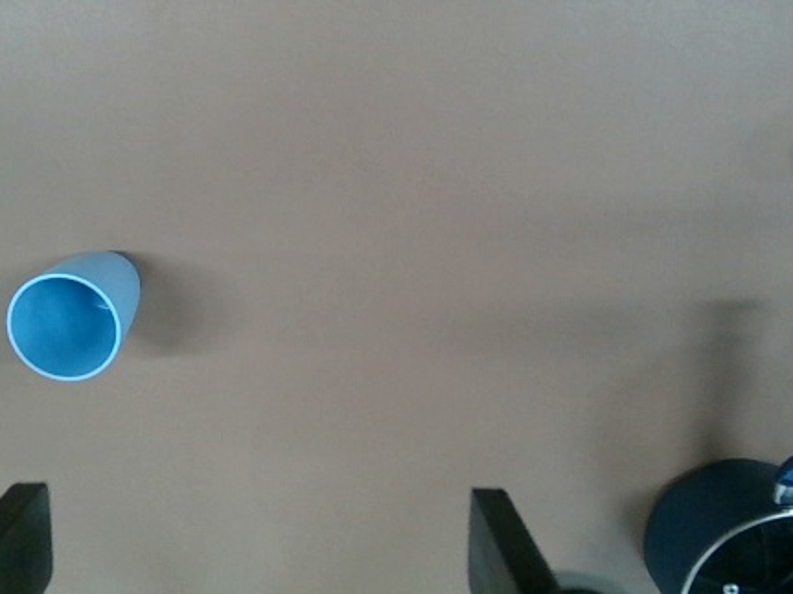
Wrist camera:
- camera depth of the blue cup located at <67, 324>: 55 cm
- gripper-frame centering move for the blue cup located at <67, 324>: left by 17 cm, down by 4 cm
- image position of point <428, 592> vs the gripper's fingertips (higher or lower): lower
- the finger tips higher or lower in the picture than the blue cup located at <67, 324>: lower
